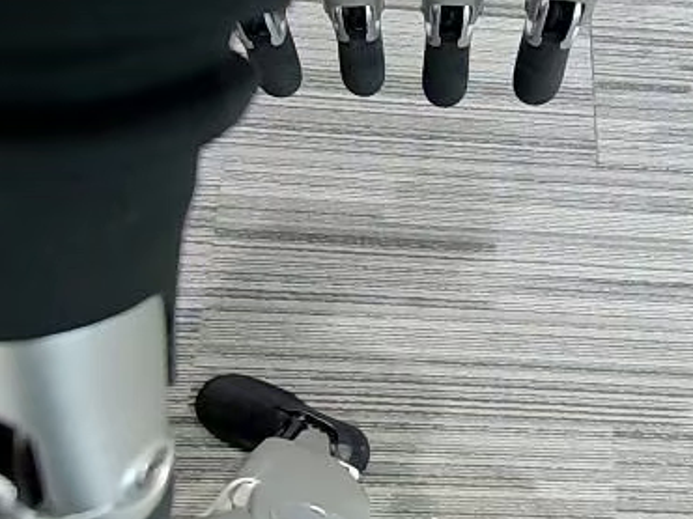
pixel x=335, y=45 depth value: 0.728 m
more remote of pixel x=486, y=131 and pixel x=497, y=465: pixel x=486, y=131
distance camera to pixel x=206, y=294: 0.658 m
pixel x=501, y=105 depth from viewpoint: 0.697 m
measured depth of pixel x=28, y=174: 0.056 m
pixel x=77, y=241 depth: 0.062 m
